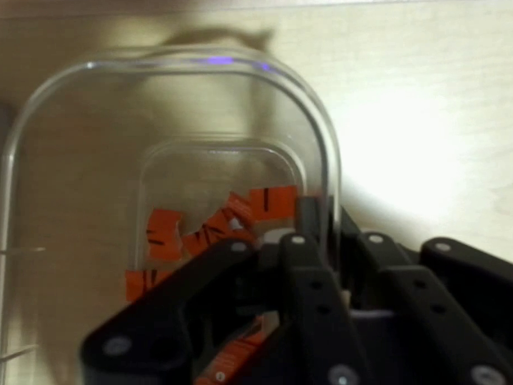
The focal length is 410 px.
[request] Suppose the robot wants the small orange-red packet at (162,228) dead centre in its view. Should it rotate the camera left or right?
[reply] left
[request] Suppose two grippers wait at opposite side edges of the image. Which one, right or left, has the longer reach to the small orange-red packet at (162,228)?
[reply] right
